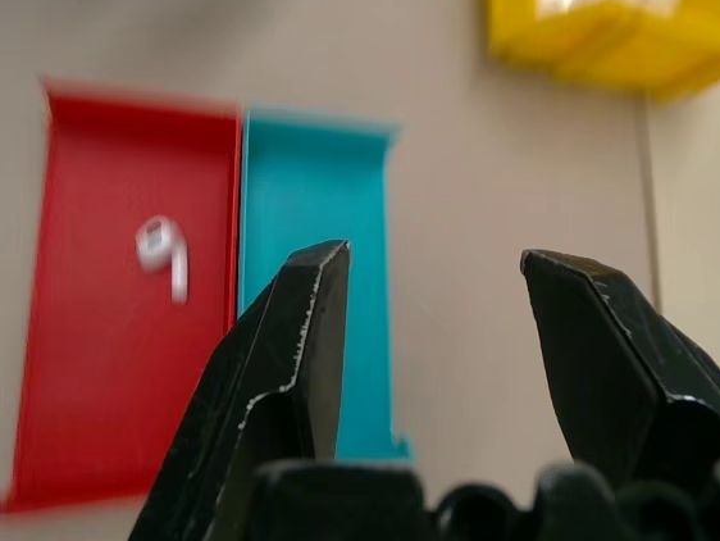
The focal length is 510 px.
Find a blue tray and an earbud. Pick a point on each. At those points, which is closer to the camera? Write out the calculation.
Blue tray: at (311, 169), depth: about 23.9 cm
Earbud: at (160, 242), depth: about 20.4 cm
Depths: 20.4 < 23.9
Answer: earbud
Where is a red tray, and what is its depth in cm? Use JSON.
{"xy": [118, 355], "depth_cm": 19.7}
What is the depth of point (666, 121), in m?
0.344
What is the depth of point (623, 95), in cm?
33.4
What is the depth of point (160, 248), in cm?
20.3
